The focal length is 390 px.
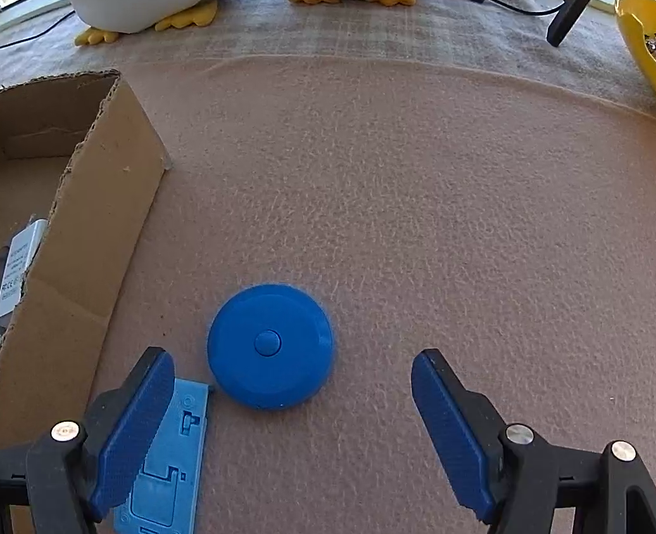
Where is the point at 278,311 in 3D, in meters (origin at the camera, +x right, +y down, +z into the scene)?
(-0.018, 0.016, 0.143)

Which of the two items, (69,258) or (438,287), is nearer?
(69,258)

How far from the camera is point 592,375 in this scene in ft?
0.466

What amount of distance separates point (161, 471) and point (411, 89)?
0.238 metres

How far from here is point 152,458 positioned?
13.3 cm

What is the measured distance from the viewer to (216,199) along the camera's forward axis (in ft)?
0.618

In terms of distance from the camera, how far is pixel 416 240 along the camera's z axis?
174 millimetres

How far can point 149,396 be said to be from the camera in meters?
0.088

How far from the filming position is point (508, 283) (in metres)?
0.163

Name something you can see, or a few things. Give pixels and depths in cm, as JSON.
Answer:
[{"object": "blue round tape measure", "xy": [270, 345], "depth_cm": 13.9}, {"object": "box", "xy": [80, 222], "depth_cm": 12.8}]

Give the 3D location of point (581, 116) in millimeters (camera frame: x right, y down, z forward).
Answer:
(170, -95, 203)

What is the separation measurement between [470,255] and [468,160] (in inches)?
2.20

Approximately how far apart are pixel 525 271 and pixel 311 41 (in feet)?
0.680

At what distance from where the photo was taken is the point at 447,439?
8.6cm

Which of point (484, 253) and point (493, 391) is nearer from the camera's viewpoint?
point (493, 391)

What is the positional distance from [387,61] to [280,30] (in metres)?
0.091

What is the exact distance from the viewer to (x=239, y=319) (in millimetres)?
146

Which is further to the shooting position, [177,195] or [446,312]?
[177,195]
